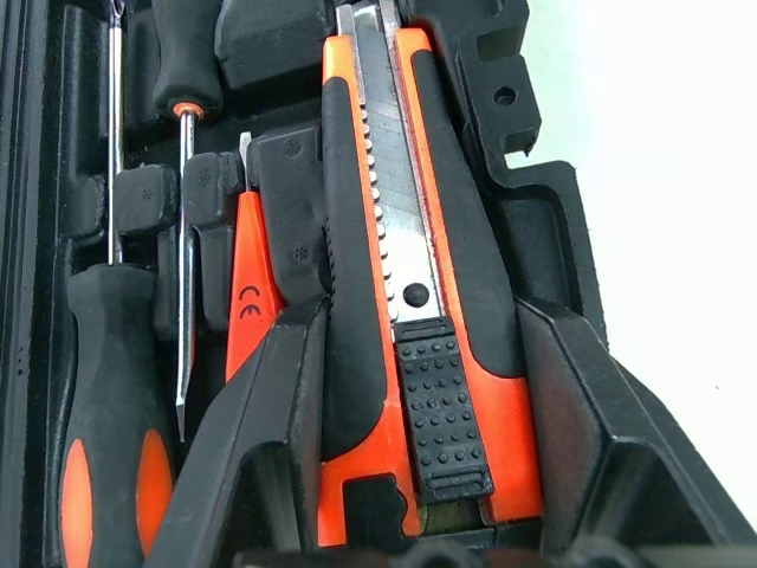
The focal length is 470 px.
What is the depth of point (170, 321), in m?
0.12
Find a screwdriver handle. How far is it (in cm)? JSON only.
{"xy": [187, 79], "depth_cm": 13.8}
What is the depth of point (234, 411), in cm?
6.7
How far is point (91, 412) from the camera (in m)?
0.12
